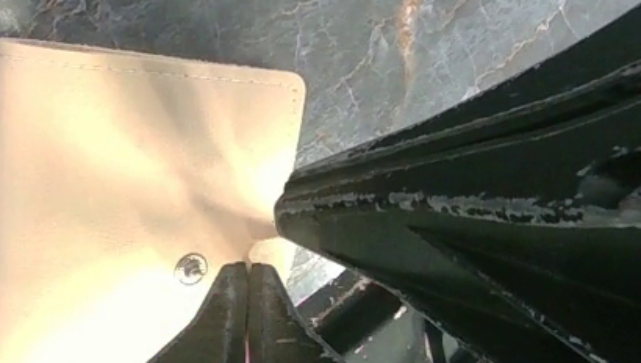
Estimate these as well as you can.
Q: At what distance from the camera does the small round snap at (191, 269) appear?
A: 16.0 cm
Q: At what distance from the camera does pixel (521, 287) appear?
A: 11.6 cm
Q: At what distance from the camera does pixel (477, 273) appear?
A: 11.9 cm
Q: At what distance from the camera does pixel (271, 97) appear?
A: 16.0 cm
